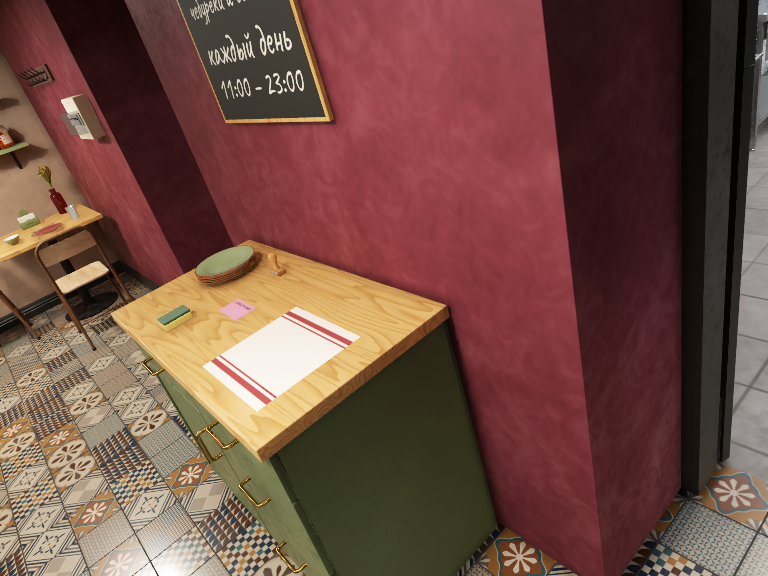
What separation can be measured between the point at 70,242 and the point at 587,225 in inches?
141.32

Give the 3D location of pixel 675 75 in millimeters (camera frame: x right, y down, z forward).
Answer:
(619, -452, 1146)

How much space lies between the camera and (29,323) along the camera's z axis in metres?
4.574

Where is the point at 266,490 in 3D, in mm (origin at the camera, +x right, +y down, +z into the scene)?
(-315, 544, 1448)

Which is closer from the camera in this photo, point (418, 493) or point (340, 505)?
point (340, 505)

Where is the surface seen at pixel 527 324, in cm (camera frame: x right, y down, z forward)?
(32.6, 8.3, 122.5)

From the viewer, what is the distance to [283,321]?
1569 millimetres

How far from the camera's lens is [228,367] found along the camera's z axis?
4.699ft

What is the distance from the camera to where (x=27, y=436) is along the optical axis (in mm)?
3125

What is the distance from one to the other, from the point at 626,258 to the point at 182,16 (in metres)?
1.507

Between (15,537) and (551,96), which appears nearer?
(551,96)

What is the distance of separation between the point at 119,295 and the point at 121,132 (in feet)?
5.547

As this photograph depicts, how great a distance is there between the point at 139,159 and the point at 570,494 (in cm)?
288.3

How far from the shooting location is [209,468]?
2486mm

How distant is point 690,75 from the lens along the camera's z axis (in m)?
1.151

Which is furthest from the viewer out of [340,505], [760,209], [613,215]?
[760,209]

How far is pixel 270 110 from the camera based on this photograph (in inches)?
61.30

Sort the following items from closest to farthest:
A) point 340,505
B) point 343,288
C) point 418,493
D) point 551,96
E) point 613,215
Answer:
point 551,96, point 613,215, point 340,505, point 418,493, point 343,288

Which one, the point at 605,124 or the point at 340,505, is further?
the point at 340,505

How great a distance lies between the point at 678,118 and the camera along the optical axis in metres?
1.198

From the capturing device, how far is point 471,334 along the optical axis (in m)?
1.410

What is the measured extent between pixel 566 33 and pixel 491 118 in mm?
188

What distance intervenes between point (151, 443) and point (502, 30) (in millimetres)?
2627
